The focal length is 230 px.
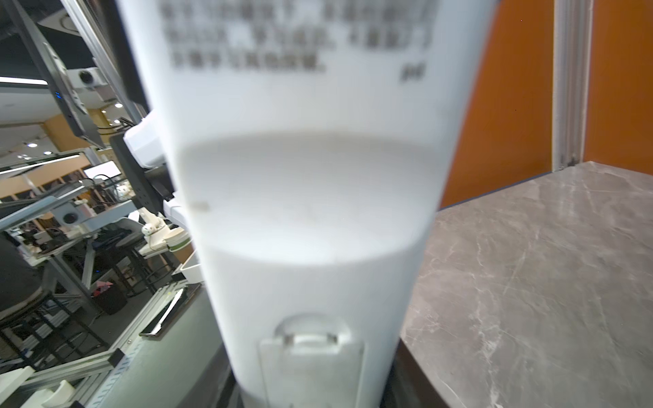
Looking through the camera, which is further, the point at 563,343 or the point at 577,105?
the point at 577,105

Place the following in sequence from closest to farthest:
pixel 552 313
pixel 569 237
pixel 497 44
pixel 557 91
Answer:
1. pixel 552 313
2. pixel 569 237
3. pixel 497 44
4. pixel 557 91

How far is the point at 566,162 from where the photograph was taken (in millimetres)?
629

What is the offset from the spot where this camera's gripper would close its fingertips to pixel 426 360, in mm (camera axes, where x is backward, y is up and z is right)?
(-229, -167, 154)

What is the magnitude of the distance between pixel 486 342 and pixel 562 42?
668mm

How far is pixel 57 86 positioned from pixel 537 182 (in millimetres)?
1067

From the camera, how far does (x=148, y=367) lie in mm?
505

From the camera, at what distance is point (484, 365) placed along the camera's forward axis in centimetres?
29.6

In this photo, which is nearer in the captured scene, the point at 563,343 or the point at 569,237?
the point at 563,343

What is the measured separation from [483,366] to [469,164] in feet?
1.618

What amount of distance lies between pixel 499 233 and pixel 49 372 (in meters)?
1.125

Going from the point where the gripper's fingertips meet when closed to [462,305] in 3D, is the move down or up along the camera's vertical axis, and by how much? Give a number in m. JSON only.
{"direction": "down", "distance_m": 0.115}

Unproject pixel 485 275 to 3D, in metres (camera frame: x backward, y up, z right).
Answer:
(-0.405, -0.130, 0.295)

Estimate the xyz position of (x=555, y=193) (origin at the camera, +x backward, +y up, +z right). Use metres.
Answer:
(-0.517, 0.007, 0.536)

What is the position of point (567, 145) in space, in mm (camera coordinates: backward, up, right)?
(-613, 129, 667)

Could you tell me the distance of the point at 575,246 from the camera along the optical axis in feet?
1.283

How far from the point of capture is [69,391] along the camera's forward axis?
51.9 centimetres

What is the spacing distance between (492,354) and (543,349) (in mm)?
58

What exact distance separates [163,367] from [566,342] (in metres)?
0.694

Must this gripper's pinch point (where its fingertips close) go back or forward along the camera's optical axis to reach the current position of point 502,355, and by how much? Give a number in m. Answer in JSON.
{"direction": "forward", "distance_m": 0.205}

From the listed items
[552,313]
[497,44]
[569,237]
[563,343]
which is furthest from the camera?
[497,44]

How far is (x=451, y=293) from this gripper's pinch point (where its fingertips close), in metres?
0.398

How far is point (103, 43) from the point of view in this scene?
53.5cm

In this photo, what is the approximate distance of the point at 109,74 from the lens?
547mm

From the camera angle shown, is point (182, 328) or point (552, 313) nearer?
point (552, 313)

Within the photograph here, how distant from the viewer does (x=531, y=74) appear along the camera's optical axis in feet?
1.858

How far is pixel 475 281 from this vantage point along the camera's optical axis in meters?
0.403
